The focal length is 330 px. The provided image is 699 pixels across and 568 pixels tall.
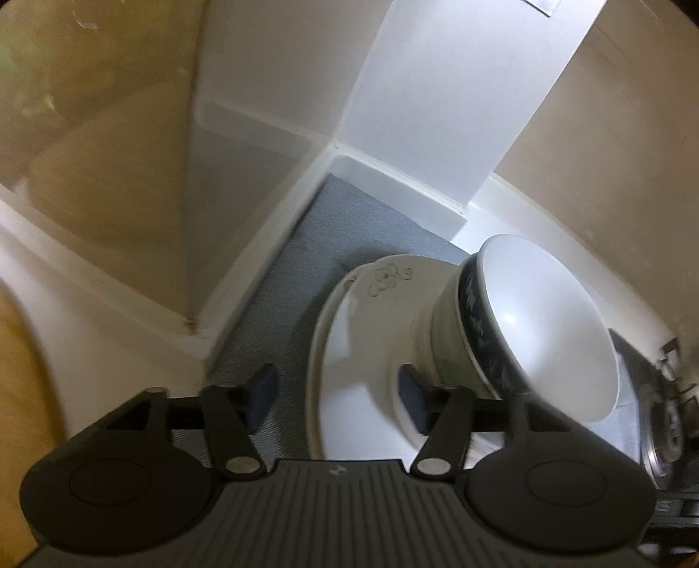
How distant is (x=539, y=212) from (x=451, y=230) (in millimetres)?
232

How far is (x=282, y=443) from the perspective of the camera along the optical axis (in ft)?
0.56

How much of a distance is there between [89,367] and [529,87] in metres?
0.39

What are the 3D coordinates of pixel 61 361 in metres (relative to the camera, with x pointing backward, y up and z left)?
(-0.141, -0.040, 0.167)

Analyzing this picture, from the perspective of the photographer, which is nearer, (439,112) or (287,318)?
(287,318)

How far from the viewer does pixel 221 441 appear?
0.07 meters

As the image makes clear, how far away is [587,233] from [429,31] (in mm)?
420

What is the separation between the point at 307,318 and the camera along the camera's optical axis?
0.22 m

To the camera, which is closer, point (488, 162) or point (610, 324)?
point (488, 162)

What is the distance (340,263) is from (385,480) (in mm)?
202

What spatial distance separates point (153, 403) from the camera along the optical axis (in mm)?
83

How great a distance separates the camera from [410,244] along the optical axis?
28.5cm

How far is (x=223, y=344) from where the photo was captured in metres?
0.19

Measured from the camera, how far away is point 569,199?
393 millimetres

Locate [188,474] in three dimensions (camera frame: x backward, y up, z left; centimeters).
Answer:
(-5.4, -3.6, 3.0)

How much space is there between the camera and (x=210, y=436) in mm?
72

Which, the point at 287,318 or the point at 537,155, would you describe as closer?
the point at 287,318

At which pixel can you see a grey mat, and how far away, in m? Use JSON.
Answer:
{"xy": [349, 218], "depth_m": 0.275}
